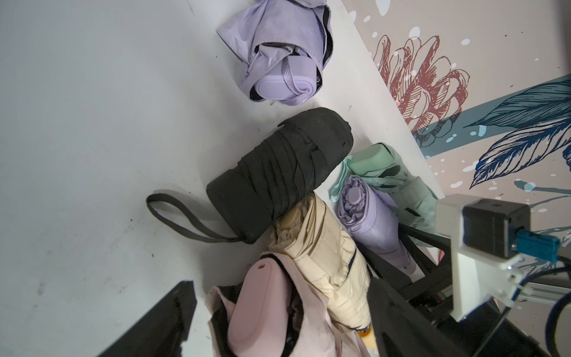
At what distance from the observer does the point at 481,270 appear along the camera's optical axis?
6.08 inches

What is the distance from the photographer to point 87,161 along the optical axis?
122 millimetres

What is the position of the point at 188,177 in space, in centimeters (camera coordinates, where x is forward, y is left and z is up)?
(15.5, 7.2, -0.2)

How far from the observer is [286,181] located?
165 millimetres

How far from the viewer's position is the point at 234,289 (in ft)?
0.45

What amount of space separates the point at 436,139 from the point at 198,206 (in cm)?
56.4

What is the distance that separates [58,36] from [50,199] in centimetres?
9.4

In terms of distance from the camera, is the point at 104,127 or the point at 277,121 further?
the point at 277,121

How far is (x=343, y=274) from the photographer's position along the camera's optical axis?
7.08 inches

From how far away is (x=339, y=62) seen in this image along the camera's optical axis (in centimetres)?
31.3

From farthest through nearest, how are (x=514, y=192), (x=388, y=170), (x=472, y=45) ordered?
1. (x=514, y=192)
2. (x=472, y=45)
3. (x=388, y=170)

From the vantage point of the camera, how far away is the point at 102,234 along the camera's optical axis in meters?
0.12

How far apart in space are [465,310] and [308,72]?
0.22 m

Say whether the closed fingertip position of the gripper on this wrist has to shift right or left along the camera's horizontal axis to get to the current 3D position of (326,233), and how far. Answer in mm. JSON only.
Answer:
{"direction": "right", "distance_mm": 39}

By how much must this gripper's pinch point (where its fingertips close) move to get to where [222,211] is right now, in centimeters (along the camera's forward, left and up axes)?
(4.5, 4.2, 2.6)

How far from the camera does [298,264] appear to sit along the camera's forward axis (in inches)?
6.26

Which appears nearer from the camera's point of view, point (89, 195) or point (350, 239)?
point (89, 195)

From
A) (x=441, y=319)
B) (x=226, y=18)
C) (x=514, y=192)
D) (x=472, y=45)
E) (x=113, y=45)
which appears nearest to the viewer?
(x=113, y=45)

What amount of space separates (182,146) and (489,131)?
0.60 m

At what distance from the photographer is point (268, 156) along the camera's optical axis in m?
0.17

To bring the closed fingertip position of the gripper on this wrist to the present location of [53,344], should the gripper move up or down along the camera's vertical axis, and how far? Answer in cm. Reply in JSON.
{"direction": "down", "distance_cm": 3.2}

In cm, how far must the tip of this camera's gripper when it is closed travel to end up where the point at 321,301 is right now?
8.5

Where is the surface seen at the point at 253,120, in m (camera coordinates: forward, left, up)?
(0.200, 0.028, 0.050)

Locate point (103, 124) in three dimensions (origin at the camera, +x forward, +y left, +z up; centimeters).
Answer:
(12.9, 11.5, 3.0)

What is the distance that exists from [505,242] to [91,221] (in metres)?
0.26

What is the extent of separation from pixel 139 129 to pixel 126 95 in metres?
0.02

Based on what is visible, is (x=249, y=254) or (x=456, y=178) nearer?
(x=249, y=254)
